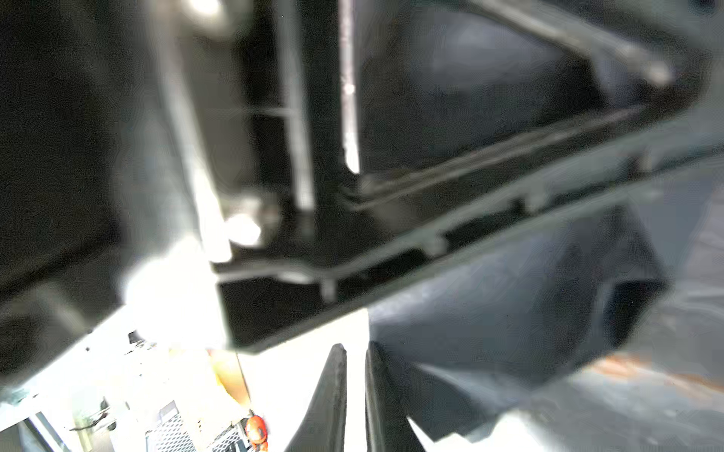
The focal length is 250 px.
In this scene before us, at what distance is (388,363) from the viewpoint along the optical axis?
8.2 centimetres

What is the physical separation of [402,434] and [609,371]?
1.98 inches

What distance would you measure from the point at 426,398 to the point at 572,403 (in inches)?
1.49

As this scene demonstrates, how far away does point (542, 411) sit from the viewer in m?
0.074

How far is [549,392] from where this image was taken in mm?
71

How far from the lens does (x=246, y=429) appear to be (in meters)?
0.630

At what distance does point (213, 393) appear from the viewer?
26.30 inches

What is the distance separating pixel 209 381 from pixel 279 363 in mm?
508

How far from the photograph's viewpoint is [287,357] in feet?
0.928

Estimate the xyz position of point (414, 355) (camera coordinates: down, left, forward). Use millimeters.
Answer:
(40, -18, 77)

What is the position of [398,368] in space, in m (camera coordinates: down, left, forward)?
(0.045, -0.014, 0.081)

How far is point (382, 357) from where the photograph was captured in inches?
3.29

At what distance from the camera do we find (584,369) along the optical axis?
0.063m

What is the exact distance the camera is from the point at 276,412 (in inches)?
18.11

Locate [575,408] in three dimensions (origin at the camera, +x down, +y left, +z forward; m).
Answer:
(0.047, -0.058, 0.067)

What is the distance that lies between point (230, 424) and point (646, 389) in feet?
2.891
